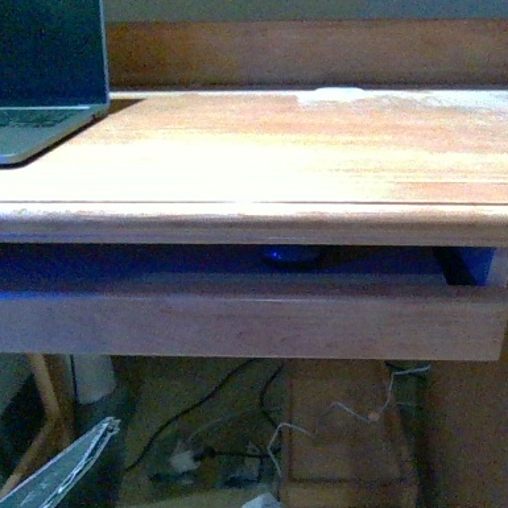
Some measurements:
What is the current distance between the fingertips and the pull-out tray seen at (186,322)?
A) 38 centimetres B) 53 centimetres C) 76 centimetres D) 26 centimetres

D

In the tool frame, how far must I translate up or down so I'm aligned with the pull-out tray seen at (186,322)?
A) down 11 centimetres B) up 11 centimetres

A

